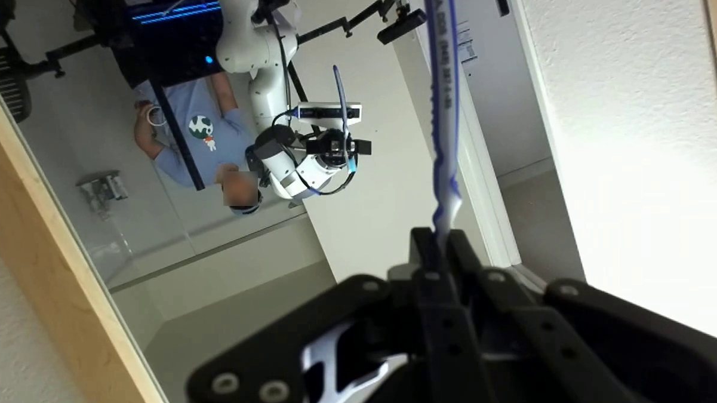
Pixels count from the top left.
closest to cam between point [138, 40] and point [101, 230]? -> Point [138, 40] is in front.
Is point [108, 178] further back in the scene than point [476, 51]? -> yes
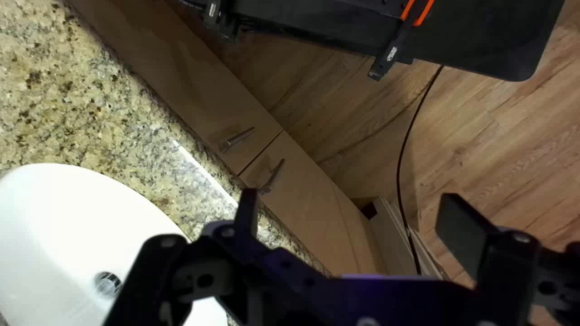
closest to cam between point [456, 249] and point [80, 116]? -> Point [456, 249] is in front.
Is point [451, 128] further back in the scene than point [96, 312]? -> yes
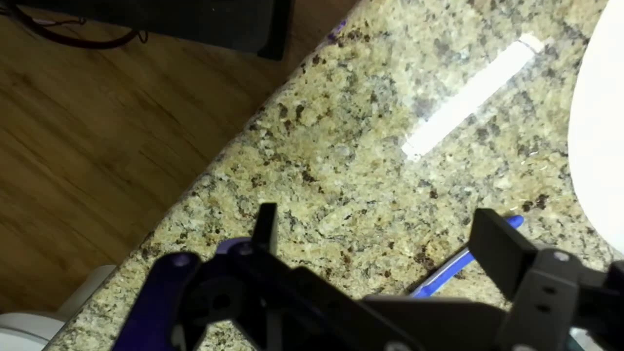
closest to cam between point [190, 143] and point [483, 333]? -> Point [483, 333] is in front.
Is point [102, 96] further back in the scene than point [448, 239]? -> yes
